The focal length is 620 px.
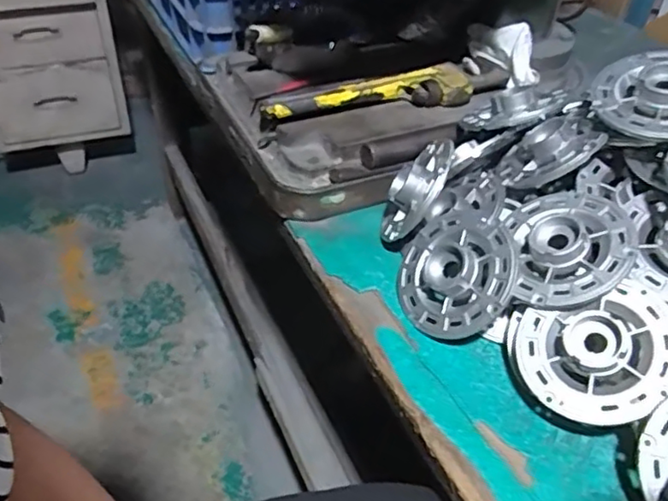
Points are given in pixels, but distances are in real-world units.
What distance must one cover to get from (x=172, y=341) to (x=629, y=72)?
1113mm

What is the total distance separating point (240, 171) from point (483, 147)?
1127 millimetres

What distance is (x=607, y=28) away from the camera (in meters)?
1.036

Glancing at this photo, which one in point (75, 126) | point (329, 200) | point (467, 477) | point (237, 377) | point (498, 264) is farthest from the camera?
point (75, 126)

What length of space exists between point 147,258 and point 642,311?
134.4 centimetres

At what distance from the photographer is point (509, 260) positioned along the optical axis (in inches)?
19.63

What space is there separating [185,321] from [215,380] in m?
0.179

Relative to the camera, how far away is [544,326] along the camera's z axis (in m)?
0.480

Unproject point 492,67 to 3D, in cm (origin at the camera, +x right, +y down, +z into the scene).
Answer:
(19.4, -22.5, 76.6)

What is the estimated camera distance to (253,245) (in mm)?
1623

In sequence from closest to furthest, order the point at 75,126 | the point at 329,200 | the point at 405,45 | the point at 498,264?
the point at 498,264 → the point at 329,200 → the point at 405,45 → the point at 75,126

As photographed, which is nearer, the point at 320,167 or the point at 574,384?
the point at 574,384

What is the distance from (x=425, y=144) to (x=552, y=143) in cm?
13.0

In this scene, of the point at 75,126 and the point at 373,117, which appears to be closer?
the point at 373,117

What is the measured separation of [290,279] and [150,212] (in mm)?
477

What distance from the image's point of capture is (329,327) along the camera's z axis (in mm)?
1547

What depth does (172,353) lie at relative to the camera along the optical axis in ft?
4.497

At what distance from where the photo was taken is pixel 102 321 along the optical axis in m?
1.444

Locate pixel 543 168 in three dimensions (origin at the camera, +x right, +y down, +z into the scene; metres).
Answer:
(0.184, -0.072, 0.549)

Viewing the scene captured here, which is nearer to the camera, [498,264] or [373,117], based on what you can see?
[498,264]

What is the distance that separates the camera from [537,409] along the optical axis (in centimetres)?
47.8

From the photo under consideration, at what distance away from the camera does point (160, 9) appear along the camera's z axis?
1026 mm

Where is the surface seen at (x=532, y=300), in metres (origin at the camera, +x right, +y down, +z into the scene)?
(0.152, 0.038, 0.479)
